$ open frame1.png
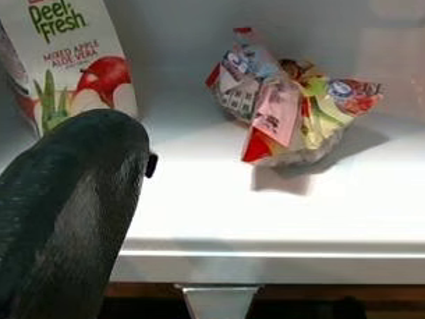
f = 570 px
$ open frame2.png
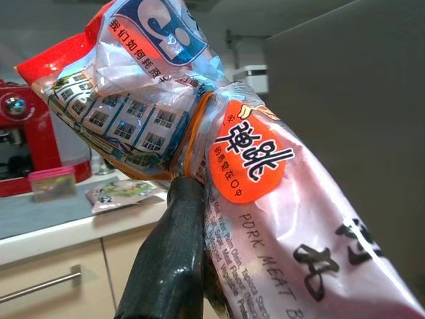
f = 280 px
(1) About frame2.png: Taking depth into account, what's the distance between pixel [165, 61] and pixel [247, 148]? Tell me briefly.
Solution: I'd say 4 centimeters.
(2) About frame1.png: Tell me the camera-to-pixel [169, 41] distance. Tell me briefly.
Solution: It's roughly 45 centimeters from the lens.
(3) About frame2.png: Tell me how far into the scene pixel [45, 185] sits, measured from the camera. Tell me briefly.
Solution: That's 60 centimeters.
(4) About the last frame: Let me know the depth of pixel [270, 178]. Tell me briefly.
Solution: About 6 centimeters from the camera.
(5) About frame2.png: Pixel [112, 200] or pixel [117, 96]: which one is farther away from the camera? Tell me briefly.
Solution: Pixel [112, 200] is deeper.
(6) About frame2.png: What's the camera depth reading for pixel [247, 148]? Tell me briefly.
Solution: Somewhere near 7 centimeters.
